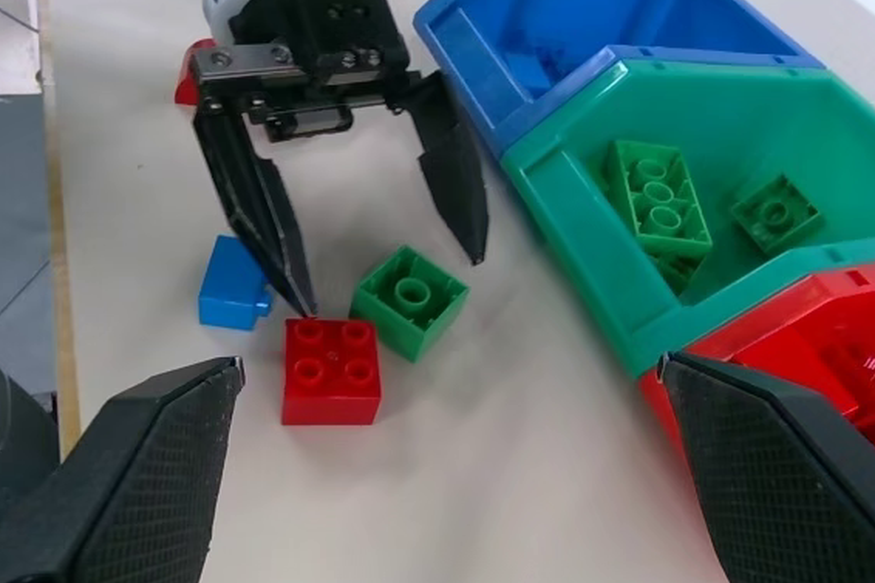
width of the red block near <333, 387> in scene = 2.9 centimeters
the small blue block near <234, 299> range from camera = 20.8 centimeters
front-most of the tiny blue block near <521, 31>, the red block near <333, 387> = The red block
